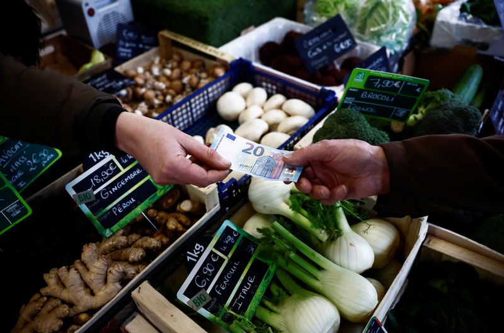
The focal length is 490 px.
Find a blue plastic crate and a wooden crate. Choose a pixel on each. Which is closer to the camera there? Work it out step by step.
Blue plastic crate: at (208, 115), depth ≈ 105.5 cm
Wooden crate: at (171, 49), depth ≈ 117.3 cm
Comparison: 105.5 < 117.3
Closer: blue plastic crate
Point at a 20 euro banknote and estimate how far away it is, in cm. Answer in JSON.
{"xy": [254, 157], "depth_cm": 67.9}
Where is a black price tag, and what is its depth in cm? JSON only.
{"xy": [114, 192], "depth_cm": 70.7}
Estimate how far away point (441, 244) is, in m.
0.727
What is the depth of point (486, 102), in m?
1.086
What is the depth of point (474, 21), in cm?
110.2
